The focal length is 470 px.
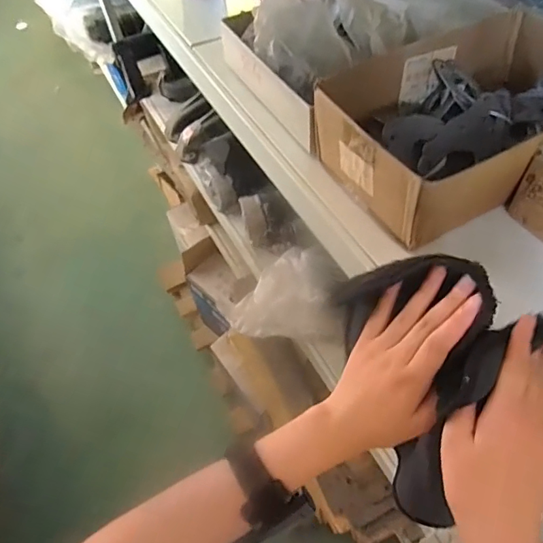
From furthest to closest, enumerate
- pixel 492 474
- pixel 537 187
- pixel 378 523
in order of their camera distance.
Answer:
pixel 378 523 → pixel 537 187 → pixel 492 474

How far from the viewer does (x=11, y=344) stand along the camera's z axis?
1.77 meters

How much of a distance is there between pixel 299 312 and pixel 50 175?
1775mm

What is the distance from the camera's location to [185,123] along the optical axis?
3.647ft

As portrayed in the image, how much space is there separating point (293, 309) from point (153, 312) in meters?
1.14

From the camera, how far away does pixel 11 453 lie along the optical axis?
1.57 m

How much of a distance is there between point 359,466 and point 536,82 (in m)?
0.62

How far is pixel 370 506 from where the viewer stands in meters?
0.76

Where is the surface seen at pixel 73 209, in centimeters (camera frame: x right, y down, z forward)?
(-83.2, -25.9, 203.8)

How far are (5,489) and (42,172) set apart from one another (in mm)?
1330

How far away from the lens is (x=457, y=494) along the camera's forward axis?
0.944 feet

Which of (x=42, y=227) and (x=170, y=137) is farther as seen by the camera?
(x=42, y=227)

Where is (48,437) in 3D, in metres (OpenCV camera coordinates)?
(-0.761, 0.570, 1.623)

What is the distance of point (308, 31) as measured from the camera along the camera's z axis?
1.949ft

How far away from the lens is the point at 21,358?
5.740ft

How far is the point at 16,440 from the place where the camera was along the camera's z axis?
160.7cm

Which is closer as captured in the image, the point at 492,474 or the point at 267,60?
the point at 492,474

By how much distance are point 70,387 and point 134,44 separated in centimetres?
117.4

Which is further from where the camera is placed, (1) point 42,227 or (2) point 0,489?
(1) point 42,227

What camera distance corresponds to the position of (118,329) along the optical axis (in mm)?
1824

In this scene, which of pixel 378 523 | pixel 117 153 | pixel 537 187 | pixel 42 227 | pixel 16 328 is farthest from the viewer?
pixel 117 153

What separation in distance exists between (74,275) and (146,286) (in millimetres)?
289

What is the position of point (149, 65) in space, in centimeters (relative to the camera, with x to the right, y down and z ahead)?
(-31.4, -53.7, 126.4)
